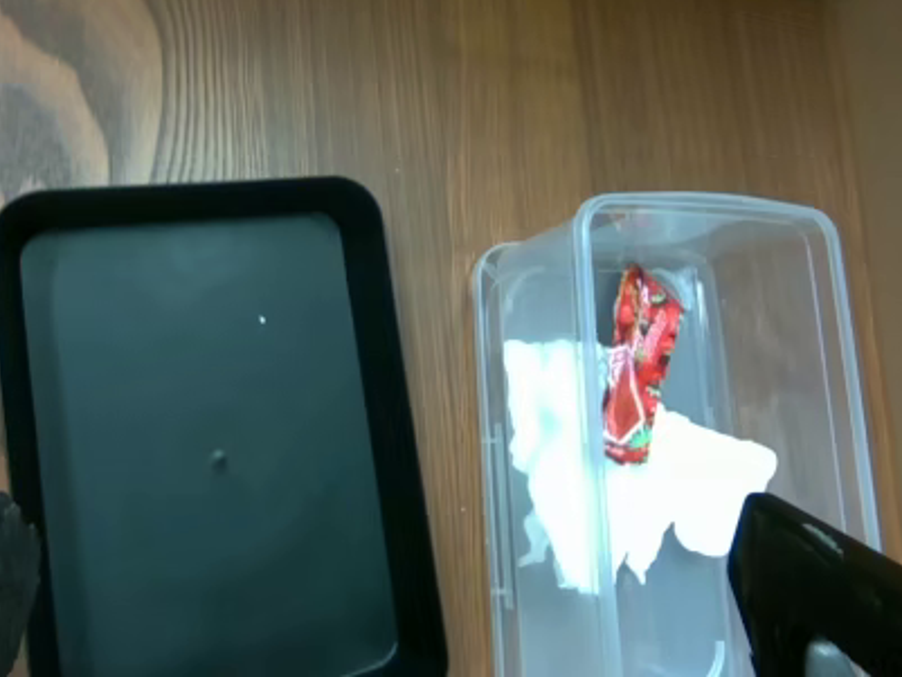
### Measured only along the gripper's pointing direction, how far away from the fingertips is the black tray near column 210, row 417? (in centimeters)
23.2 centimeters.

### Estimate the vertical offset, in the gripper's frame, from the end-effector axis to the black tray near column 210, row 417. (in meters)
0.159 meters down.

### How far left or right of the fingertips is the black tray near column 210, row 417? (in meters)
0.088 meters to the left.

